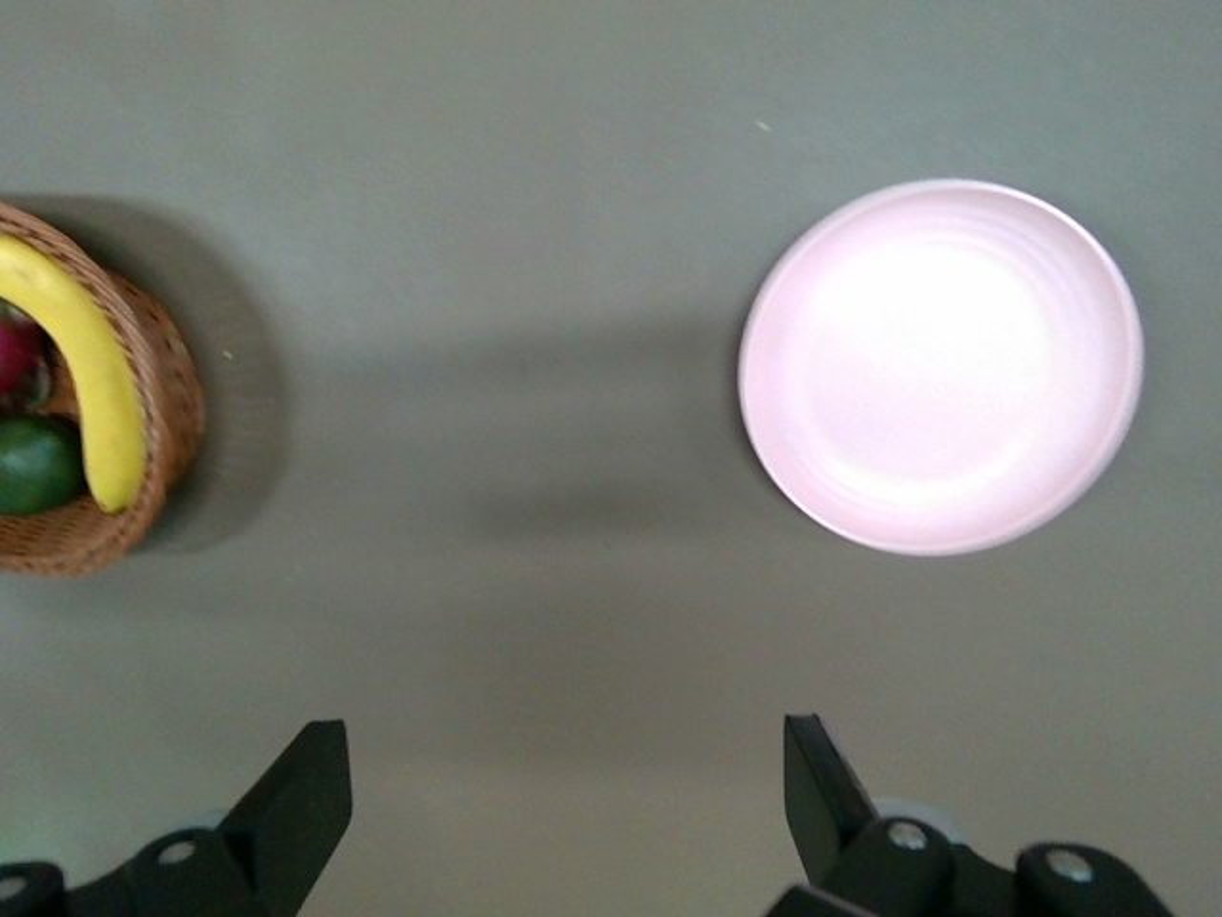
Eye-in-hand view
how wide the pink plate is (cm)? 20.2 cm.
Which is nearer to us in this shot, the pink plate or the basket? The pink plate.
